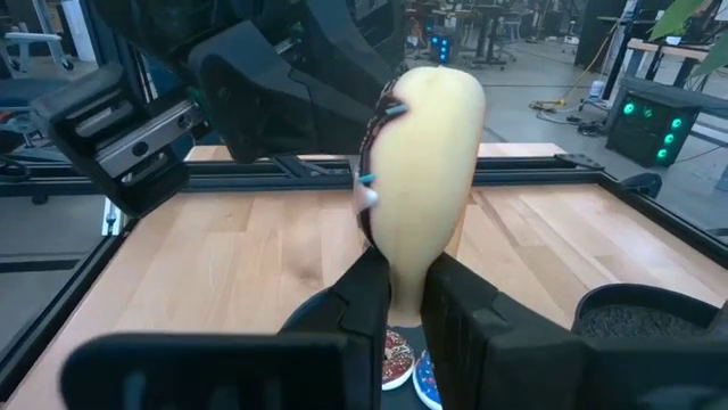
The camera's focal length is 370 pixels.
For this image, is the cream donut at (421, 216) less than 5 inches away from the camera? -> Yes.
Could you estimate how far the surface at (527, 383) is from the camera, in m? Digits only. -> 0.048
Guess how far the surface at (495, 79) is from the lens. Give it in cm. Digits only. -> 479.2
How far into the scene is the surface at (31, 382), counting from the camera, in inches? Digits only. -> 11.1
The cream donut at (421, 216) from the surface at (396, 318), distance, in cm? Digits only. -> 3.1
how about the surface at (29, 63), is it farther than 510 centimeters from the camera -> No.
